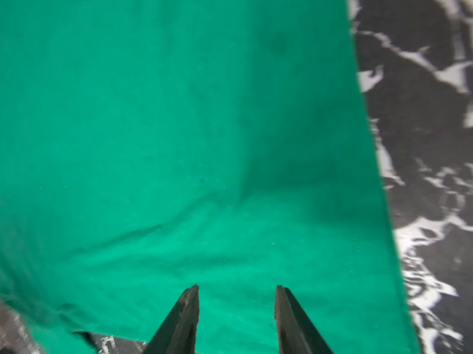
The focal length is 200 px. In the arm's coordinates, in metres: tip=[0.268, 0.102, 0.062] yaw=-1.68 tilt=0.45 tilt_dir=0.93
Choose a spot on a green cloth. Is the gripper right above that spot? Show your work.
Green cloth: pixel (166, 153)
Spot straight below the gripper: (267, 244)
Error right in the picture: about -0.081 m
Error up in the picture: about 0.056 m
Picture right, in the arm's axes = (cos(yaw), sin(yaw)) = (cos(-1.68), sin(-1.68)) = (-0.109, -0.994)
Picture up, in the arm's axes = (-sin(yaw), cos(yaw)) = (0.994, -0.109)
Move = error right * picture right + error up * picture up = -0.081 * (-0.109, -0.994) + 0.056 * (0.994, -0.109) = (0.064, 0.074) m
New position = tip + move = (0.268, 0.102) + (0.064, 0.074) = (0.332, 0.176) m
Length of the move = sqrt(0.064^2 + 0.074^2) = 0.098 m
Lined up (within 0.02 m)? 0.098 >= 0.02, so no
